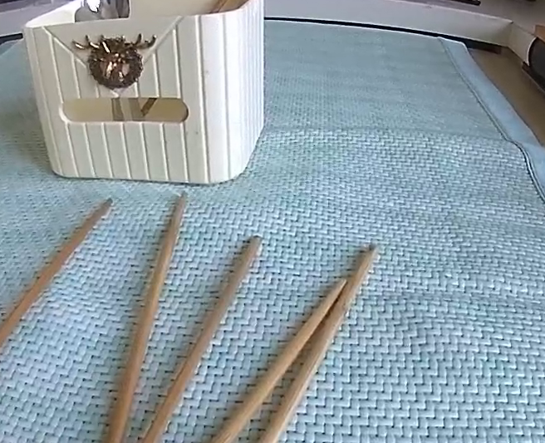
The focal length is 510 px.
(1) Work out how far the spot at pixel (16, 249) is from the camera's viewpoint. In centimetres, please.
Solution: 31 cm
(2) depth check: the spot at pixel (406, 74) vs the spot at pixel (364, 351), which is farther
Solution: the spot at pixel (406, 74)
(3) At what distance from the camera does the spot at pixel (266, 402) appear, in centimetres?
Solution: 22 cm
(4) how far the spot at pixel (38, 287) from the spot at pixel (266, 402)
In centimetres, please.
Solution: 15 cm
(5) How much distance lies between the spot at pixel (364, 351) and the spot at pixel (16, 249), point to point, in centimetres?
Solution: 23 cm
